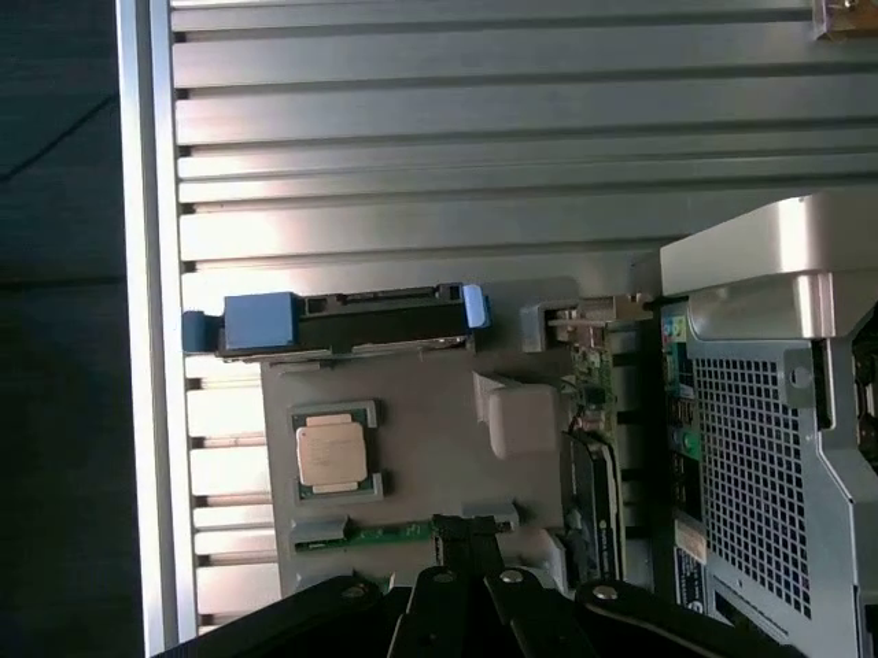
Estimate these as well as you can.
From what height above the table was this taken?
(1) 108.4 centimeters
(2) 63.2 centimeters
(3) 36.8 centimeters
3

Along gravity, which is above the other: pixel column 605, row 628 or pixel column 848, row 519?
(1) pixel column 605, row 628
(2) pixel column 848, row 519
1

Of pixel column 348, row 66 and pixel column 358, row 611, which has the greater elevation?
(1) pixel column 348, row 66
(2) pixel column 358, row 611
2

